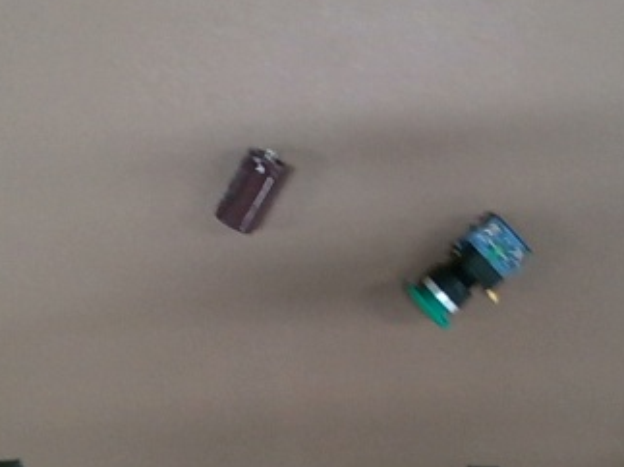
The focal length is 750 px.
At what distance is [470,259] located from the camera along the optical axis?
0.483 metres

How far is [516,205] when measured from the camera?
499mm

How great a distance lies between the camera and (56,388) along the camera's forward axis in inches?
21.60

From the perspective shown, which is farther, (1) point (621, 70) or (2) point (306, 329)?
(2) point (306, 329)

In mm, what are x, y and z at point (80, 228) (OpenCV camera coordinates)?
(-163, -4, 523)

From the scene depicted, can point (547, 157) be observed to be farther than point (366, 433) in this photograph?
No

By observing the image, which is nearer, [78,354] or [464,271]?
[464,271]

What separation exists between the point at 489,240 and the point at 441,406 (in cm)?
13.0

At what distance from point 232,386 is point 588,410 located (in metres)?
0.249

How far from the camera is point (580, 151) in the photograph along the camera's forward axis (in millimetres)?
489

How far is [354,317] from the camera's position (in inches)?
20.58

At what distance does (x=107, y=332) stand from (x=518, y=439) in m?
0.302

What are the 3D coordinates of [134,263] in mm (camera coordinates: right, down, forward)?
(-125, 21, 525)

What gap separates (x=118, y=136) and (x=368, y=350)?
227mm

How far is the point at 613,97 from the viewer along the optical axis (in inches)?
18.91

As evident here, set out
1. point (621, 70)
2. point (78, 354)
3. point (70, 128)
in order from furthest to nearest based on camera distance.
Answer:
point (78, 354) → point (70, 128) → point (621, 70)

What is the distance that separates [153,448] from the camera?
0.553 meters

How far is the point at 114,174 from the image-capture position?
51.3cm

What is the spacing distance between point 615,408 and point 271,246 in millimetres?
263

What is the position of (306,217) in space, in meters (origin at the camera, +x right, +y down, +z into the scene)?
(-0.004, -0.011, 0.510)

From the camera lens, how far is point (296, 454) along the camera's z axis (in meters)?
0.546

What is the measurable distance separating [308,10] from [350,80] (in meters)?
0.053

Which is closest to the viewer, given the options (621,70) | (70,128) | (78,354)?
(621,70)
